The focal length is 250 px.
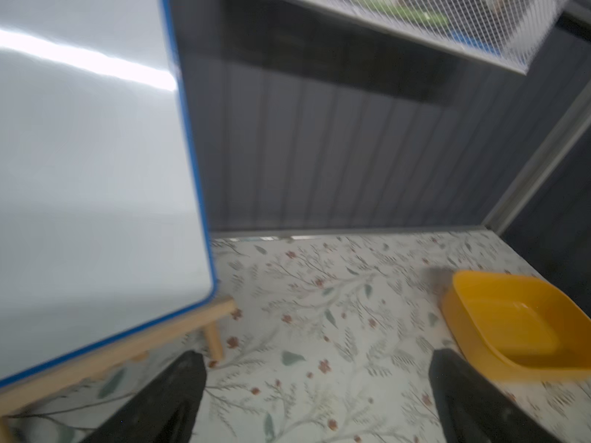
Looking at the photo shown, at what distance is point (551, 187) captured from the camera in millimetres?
568

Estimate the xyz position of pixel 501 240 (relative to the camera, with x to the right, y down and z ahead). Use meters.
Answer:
(0.545, 0.048, 0.615)

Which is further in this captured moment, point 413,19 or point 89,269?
point 413,19

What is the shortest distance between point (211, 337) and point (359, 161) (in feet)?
1.261

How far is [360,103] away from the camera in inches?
16.67

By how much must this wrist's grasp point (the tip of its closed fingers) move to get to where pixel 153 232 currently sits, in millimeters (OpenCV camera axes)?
(-138, -41, 146)

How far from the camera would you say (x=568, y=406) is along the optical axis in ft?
1.067

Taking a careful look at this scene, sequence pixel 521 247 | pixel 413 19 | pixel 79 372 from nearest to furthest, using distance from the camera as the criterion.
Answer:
1. pixel 79 372
2. pixel 413 19
3. pixel 521 247

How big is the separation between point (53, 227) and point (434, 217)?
2.303 feet

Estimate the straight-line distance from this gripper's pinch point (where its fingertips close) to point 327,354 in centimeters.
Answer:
27.6

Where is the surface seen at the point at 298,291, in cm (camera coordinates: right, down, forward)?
(0.6, 10.8, 41.1)

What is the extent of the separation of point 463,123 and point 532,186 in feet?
0.985

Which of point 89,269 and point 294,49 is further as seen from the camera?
point 294,49

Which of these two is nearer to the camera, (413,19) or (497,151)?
(413,19)

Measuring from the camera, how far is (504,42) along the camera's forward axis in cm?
29.7

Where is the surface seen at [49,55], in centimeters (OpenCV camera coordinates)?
(-16.7, -10.6, 18.3)

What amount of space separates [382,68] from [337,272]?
0.333 meters

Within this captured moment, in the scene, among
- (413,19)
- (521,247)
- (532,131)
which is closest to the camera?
(413,19)

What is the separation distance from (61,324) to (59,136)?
0.143 meters

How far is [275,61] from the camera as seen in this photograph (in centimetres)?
36.3

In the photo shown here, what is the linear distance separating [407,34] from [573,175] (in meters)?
0.585

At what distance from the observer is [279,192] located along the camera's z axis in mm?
493

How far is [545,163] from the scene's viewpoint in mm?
564

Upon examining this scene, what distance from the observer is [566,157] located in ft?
1.767

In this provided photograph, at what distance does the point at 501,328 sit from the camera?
41.2cm

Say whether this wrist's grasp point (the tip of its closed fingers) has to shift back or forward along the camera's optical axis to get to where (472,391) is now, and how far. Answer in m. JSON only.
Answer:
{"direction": "back", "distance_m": 0.027}

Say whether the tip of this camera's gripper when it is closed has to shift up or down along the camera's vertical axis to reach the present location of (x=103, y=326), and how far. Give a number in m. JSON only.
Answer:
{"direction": "down", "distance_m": 0.038}
